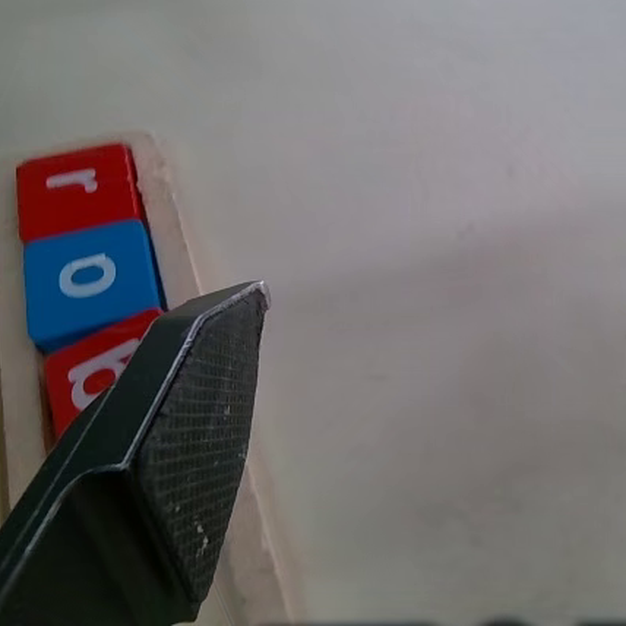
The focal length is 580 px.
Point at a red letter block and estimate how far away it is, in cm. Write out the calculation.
Position in the image: (84, 187)
Edges: (17, 203), (135, 179)
Size in pixels = sqrt((135 - 17)^2 + (203 - 179)^2) = 120 px
True size: about 3.2 cm
Distance from the camera = focal length * true size / size in pixels = 580 * 3.2 / 120 = 15.5 cm
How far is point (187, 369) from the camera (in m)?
0.068
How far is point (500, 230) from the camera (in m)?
0.180
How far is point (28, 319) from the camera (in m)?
0.141
